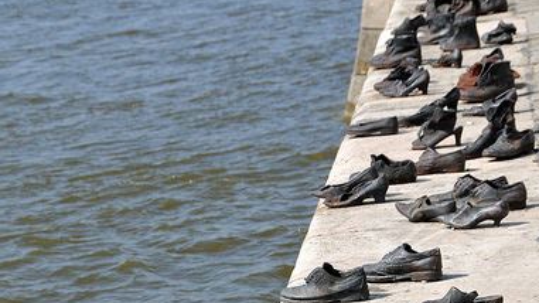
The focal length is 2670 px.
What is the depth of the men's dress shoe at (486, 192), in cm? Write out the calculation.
Opposite edges: (454, 184), (527, 198)
Physical size across the line of sight ≈ 30.7 cm
Apparent size = √((527 - 454)² + (198 - 184)²) = 74 px
Distance = focal length × physical size / apparent size = 2670 × 30.7 / 74 = 1107.7 cm
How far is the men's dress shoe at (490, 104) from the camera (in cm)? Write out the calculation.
Opposite edges: (464, 115), (517, 91)
Physical size across the line of sight ≈ 29.7 cm
Apparent size = √((517 - 464)² + (115 - 91)²) = 58 px
Distance = focal length × physical size / apparent size = 2670 × 29.7 / 58 = 1367.2 cm
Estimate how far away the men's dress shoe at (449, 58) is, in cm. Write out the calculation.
Opposite edges: (432, 62), (462, 62)
Physical size across the line of sight ≈ 17.8 cm
Apparent size = 462 - 432 = 30 px
Distance = focal length × physical size / apparent size = 2670 × 17.8 / 30 = 1584.2 cm
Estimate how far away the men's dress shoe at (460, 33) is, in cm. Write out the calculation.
Opposite edges: (440, 43), (480, 43)
Physical size across the line of sight ≈ 24.5 cm
Apparent size = 480 - 440 = 40 px
Distance = focal length × physical size / apparent size = 2670 × 24.5 / 40 = 1635.4 cm
